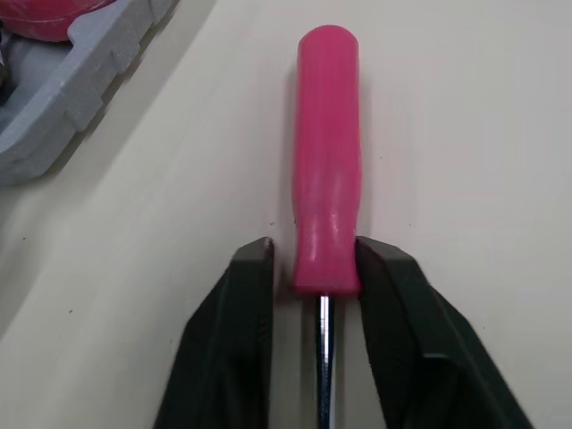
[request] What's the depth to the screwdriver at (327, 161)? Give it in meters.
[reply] 0.096 m.
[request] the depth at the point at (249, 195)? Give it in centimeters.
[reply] 11.1 cm.
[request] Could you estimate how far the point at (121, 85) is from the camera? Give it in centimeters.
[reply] 12.5 cm.
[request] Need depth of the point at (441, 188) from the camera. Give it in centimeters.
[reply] 11.3 cm.
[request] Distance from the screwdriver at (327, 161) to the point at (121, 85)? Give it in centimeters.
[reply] 8.2 cm.
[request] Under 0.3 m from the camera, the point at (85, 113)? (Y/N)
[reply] Y.
